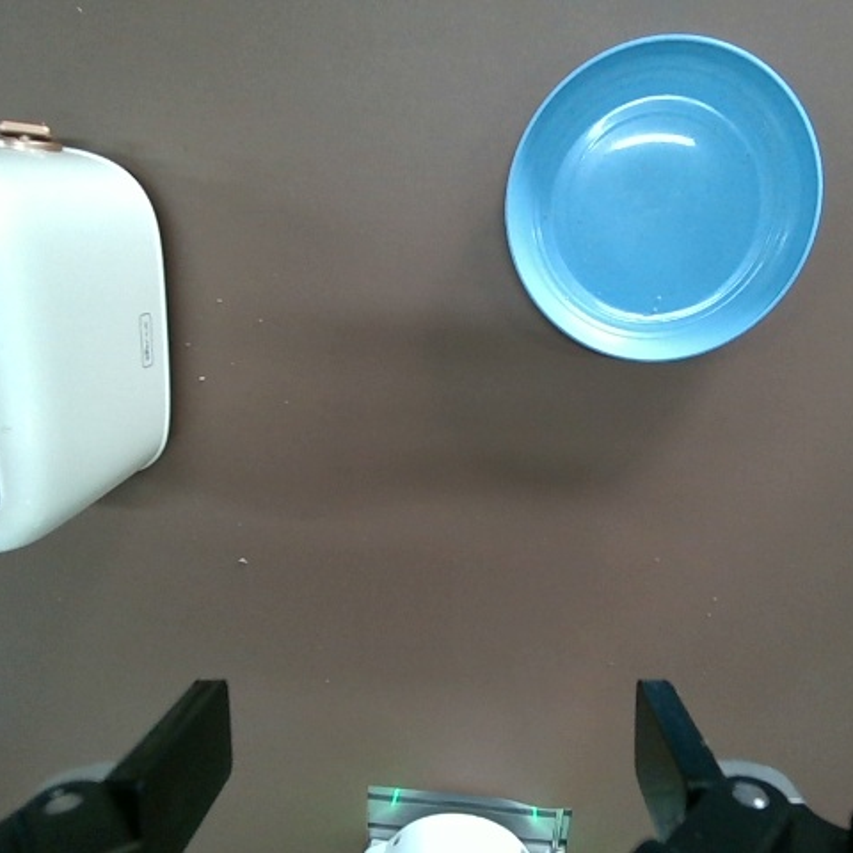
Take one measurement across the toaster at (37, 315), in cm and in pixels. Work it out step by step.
Real size: about 25.5 cm
Edges: (37, 125), (37, 539)
Size in pixels = 539 - 125 = 414 px
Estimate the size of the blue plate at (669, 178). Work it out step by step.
Real size: about 19.8 cm
Edges: (664, 36), (664, 359)
Size in pixels = 359 - 36 = 323 px
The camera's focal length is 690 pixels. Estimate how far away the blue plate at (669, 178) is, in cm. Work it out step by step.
Depth = focal length * real size / size in pixels = 690 * 19.8 / 323 = 42.3 cm
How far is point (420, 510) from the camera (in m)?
0.550
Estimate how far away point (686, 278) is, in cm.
46.8
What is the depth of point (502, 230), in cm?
47.2
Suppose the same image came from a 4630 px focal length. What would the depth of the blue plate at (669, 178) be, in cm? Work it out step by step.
Depth = focal length * real size / size in pixels = 4630 * 19.8 / 323 = 283.8 cm
